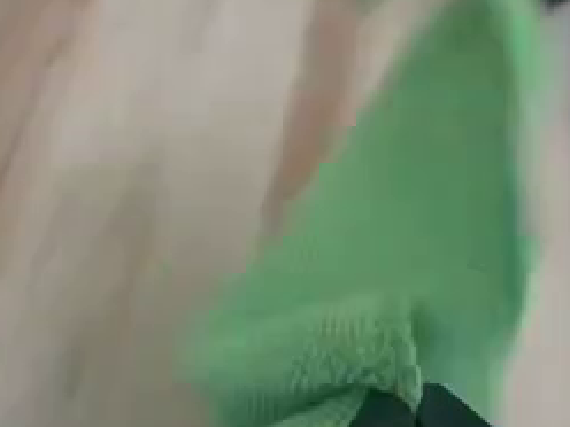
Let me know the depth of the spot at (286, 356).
4.9 inches
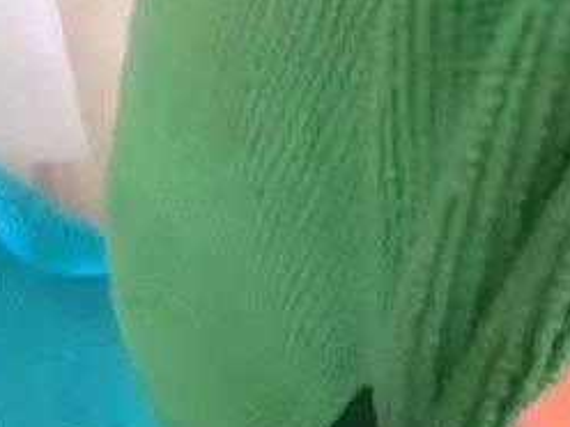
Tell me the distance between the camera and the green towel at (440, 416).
3.0 inches
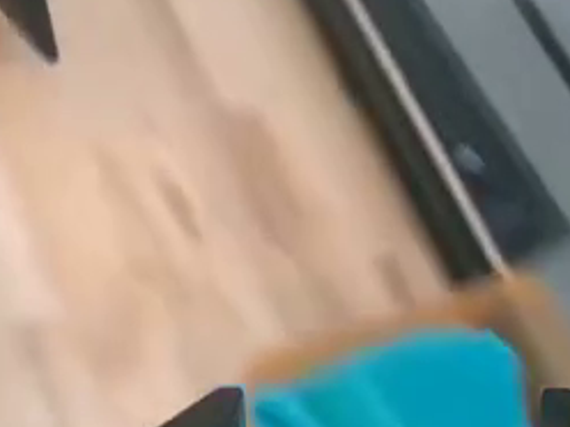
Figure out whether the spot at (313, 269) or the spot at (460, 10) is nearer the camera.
The spot at (313, 269)
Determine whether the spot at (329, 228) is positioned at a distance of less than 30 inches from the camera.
Yes
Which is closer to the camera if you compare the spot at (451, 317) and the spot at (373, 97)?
The spot at (451, 317)
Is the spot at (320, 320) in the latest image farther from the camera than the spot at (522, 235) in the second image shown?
Yes
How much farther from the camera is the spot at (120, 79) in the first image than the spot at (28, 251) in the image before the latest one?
2.3 inches
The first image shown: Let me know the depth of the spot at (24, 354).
9.5 inches
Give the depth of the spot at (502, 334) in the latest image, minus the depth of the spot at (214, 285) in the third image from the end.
4.1 inches
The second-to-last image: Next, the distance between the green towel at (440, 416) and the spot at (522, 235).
0.8 inches
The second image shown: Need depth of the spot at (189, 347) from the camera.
5.3 inches
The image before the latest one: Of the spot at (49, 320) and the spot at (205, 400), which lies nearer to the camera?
The spot at (205, 400)
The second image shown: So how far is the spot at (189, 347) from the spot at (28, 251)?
5.2 inches
